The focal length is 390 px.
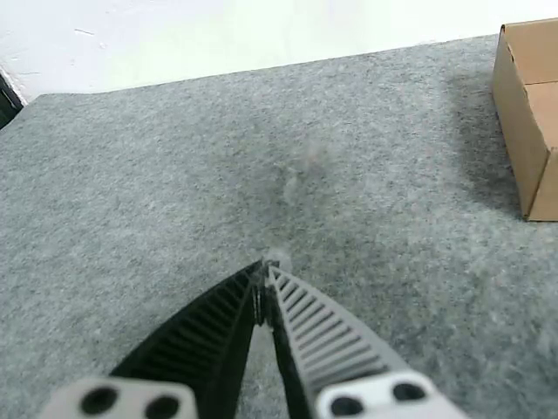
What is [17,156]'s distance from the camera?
414mm

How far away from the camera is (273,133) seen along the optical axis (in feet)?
1.14

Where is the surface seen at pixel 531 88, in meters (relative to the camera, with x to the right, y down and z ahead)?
(0.194, -0.094, 0.305)

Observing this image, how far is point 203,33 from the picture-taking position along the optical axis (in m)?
0.42

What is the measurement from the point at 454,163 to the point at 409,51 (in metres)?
0.18

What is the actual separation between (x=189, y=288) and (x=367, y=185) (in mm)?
138

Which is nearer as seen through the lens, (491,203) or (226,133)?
(491,203)

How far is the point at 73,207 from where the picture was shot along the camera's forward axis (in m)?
0.33

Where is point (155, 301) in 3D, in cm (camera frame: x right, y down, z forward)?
(-7.7, 5.7, 24.4)

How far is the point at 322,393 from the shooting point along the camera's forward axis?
7.7 centimetres

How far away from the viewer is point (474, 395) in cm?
17.0

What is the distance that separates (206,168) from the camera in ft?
1.09

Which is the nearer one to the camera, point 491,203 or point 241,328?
point 241,328

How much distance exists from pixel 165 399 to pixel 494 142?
27.9 centimetres

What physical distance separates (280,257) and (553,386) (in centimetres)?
14.8

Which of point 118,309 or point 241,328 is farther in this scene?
point 118,309

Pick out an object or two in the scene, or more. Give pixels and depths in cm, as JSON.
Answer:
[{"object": "box", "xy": [532, 131], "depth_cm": 21.5}]

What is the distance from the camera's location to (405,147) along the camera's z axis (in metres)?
0.29
